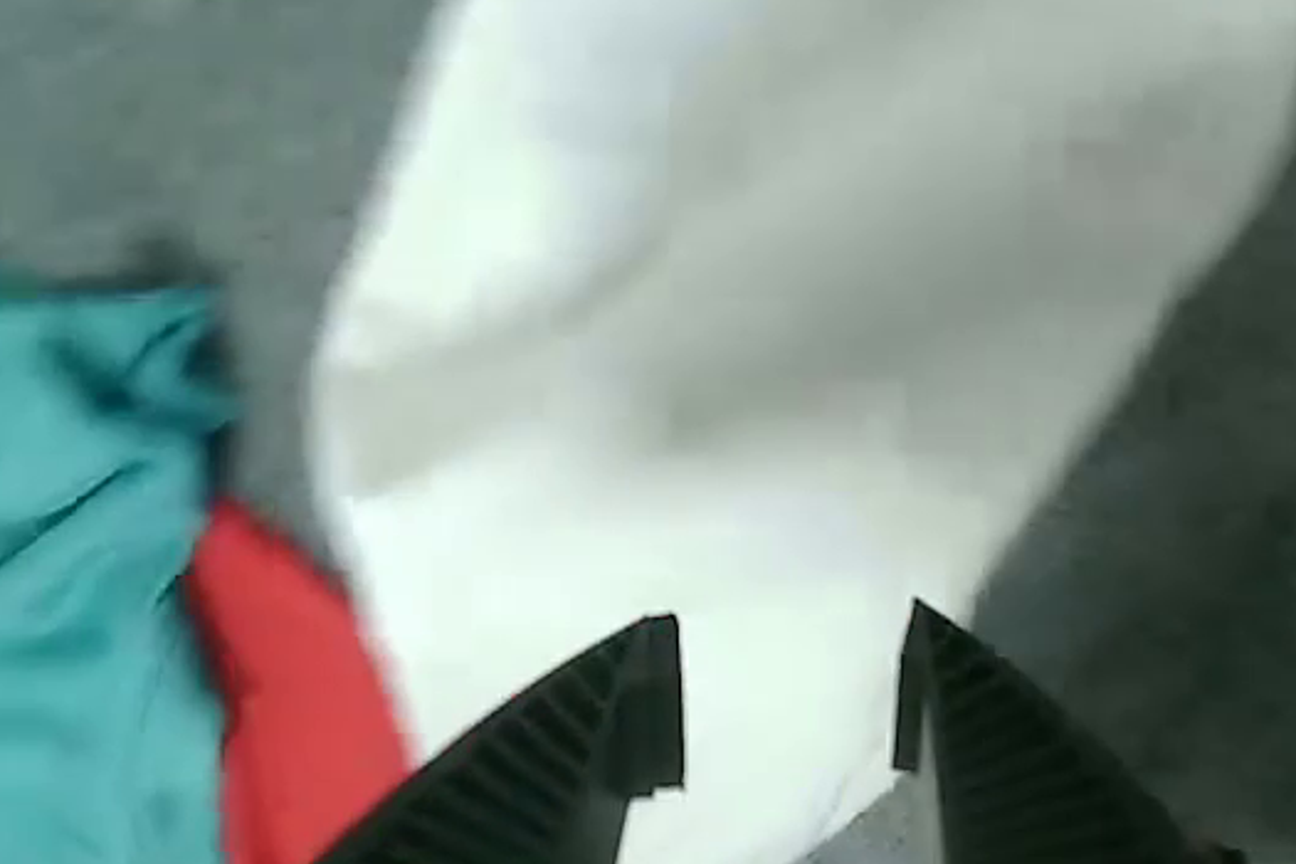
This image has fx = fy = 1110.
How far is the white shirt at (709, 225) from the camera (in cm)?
21.5
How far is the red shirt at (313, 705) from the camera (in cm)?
25.1
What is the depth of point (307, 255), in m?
0.23
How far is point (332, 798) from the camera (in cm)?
24.5
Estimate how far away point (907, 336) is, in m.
0.21
